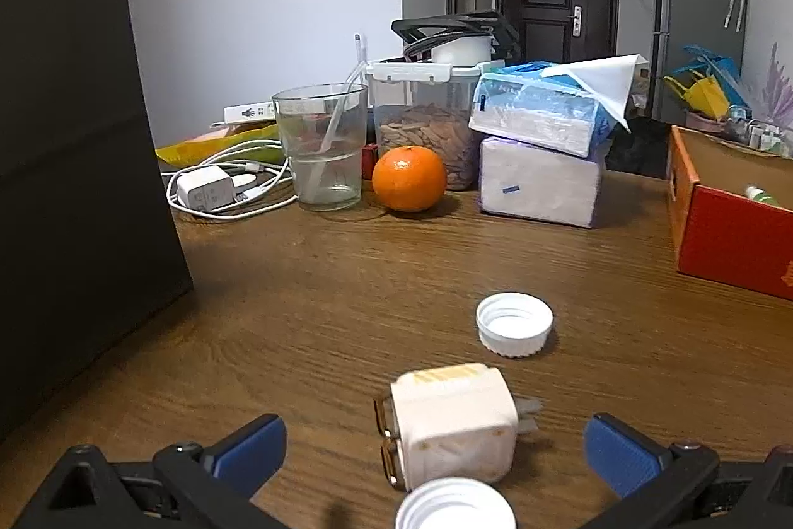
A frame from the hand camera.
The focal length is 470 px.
If a marble started at the cardboard box near column 791, row 253 and rolled straight toward the right edge of the photo, would it cross the photo's centre line?
[a] no
[b] yes
[a]
If the photo were flipped vertically, which side would the cardboard box near column 791, row 253 be on, left or right?
[a] left
[b] right
[b]
